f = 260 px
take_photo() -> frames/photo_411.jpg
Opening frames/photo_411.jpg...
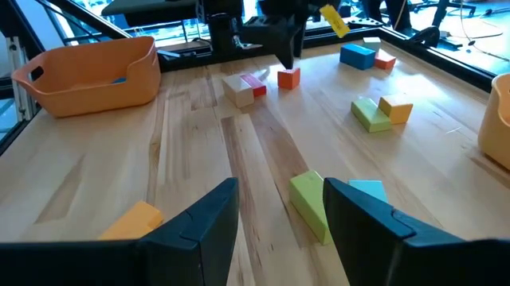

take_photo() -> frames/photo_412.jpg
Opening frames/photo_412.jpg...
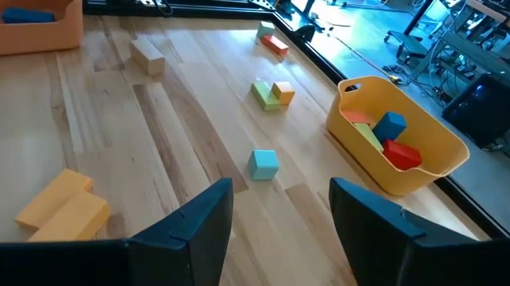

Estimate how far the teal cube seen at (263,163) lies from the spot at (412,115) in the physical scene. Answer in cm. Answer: 30.0 centimetres
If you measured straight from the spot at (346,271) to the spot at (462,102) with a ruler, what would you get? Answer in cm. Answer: 280.1 centimetres
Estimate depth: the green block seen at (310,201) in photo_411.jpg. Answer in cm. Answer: 22.6 centimetres
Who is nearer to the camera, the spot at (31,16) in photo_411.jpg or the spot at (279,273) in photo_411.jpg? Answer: the spot at (279,273) in photo_411.jpg
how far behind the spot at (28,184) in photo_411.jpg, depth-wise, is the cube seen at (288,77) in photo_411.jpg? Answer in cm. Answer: 12.3 centimetres
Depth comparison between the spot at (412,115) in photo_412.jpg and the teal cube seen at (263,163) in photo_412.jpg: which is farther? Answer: the spot at (412,115) in photo_412.jpg
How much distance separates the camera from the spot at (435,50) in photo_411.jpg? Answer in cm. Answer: 49.2 centimetres
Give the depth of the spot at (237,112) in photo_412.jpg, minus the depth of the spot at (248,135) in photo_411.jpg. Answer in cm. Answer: 6.7 centimetres
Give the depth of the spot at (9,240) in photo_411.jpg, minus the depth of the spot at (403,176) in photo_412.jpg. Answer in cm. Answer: -10.5 centimetres
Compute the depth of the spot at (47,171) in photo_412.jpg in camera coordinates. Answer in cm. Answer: 27.3 centimetres
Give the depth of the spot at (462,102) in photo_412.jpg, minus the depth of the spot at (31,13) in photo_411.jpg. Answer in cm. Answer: 193.3 centimetres
